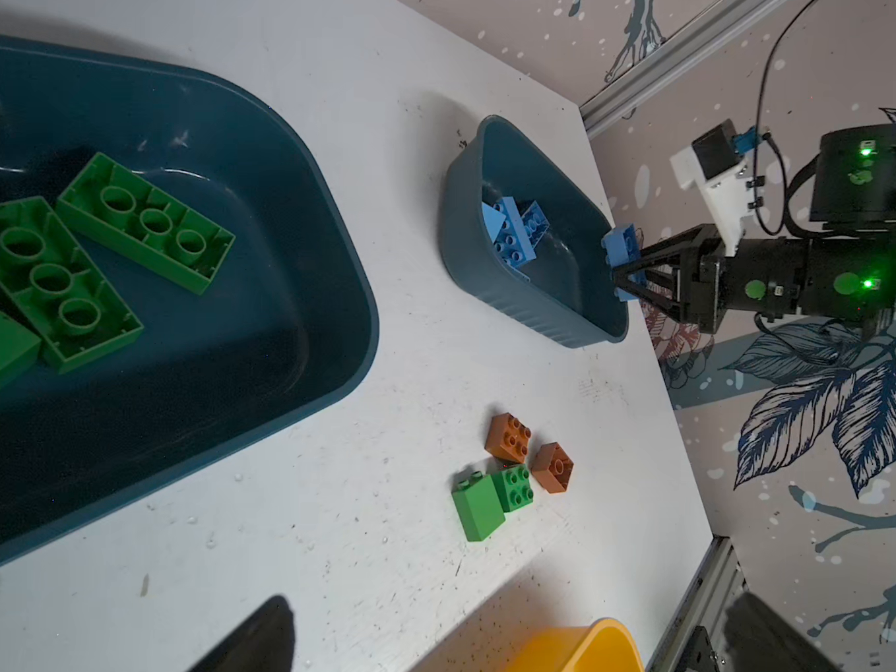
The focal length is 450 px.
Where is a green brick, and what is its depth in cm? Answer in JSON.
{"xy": [109, 207], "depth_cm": 20.9}
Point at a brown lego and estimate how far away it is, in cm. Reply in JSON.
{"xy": [553, 467], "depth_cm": 41.4}
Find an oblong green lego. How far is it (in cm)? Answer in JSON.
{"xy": [12, 243], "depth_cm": 18.5}
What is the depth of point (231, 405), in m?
0.24
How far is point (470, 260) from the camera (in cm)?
37.6
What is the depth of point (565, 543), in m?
0.43
